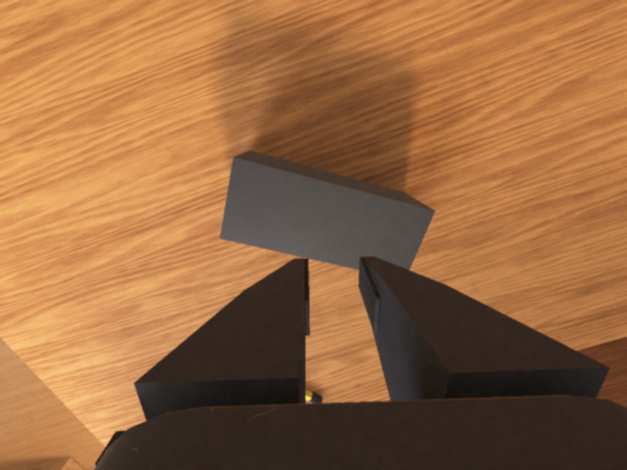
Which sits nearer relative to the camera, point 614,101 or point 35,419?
point 614,101

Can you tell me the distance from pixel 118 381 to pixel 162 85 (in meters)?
0.277

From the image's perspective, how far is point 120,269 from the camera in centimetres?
23.3

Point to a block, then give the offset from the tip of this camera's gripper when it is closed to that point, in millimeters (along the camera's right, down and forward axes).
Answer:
(319, 213), offset (-5, -29, 44)

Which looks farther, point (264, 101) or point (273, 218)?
point (264, 101)

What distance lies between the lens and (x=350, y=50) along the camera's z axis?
0.603 ft

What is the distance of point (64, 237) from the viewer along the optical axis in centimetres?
22.0

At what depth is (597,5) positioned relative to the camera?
0.595 feet

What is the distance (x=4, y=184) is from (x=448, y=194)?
1.102 ft

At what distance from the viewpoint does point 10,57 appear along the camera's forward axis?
0.177m

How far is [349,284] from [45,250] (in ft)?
0.824

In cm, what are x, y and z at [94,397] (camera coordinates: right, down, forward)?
(-22.2, 16.4, 28.1)

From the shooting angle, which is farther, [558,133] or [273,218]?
[558,133]

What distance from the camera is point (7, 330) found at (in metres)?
0.249

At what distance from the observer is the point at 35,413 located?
5.006 ft

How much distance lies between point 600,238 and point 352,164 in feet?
0.758

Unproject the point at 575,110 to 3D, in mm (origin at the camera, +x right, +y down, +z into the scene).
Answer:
(193, -92, 204)

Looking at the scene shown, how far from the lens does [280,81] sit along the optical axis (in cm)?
18.9
